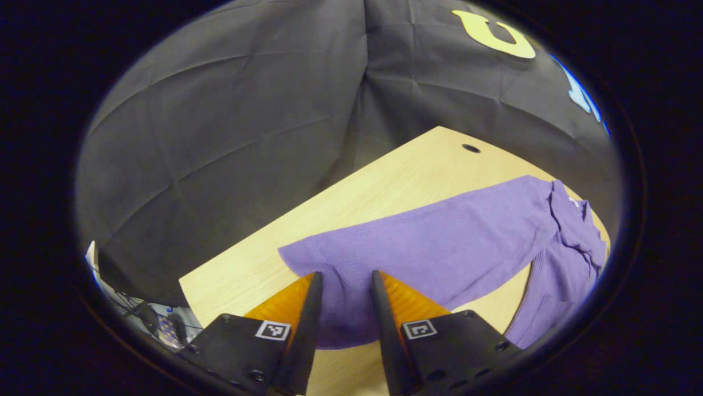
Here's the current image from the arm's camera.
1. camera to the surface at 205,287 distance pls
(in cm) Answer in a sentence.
The range from the camera to the surface at 205,287 is 13.3 cm.
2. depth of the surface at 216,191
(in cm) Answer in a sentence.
Looking through the camera, the surface at 216,191 is about 54.1 cm away.
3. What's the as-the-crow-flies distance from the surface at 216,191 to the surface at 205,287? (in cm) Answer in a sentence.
distance from the surface at 216,191 to the surface at 205,287 is roughly 54.6 cm
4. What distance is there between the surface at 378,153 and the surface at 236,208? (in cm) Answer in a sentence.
The distance of the surface at 378,153 from the surface at 236,208 is about 79.4 cm.
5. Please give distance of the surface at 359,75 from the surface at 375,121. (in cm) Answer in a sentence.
Measured in 3D, the distance from the surface at 359,75 to the surface at 375,121 is 30.9 cm.
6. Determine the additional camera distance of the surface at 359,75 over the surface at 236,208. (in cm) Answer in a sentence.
The difference in camera distance, the surface at 359,75 minus the surface at 236,208, is 13.5 cm.
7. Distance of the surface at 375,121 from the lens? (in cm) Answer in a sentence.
From the viewpoint of this photo, the surface at 375,121 is 90.1 cm away.
